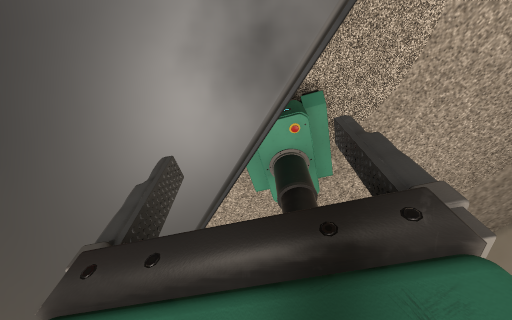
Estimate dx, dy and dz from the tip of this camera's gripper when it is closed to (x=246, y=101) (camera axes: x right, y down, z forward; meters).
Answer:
(-0.009, -0.057, 0.090)

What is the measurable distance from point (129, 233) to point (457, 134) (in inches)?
67.39

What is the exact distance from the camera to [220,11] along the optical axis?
0.638 feet

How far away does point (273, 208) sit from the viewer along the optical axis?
63.15 inches

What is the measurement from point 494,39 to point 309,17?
1362mm

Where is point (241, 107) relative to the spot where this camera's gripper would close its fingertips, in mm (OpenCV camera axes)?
(-15, -52, 94)

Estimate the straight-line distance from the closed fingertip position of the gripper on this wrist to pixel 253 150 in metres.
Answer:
0.200

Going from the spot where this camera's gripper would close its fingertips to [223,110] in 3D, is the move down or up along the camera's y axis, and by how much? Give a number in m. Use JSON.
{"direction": "up", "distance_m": 0.049}

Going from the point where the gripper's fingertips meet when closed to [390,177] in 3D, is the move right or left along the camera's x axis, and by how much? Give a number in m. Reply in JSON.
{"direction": "right", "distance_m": 0.054}

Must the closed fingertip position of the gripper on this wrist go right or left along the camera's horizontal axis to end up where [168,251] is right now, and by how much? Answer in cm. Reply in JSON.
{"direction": "left", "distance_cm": 2.4}

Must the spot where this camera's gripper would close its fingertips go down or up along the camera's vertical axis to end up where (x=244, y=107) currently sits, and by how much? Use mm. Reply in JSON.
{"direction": "up", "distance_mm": 52}

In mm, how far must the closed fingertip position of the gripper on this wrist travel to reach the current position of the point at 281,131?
831

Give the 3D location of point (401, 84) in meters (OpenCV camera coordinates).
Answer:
(0.729, -0.378, 1.097)

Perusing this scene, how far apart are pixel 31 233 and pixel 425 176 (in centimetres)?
53.6

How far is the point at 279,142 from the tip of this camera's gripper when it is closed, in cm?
85.7

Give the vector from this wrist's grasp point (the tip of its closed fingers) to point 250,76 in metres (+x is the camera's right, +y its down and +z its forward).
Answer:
(-0.004, -0.079, 0.075)

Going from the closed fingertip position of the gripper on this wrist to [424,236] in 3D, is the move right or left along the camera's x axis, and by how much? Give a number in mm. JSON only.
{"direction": "right", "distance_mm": 40}

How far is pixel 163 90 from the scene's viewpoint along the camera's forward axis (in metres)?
0.234

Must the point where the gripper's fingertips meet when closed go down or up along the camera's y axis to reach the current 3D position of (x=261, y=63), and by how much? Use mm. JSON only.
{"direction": "up", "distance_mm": 90}

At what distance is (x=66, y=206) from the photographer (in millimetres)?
331
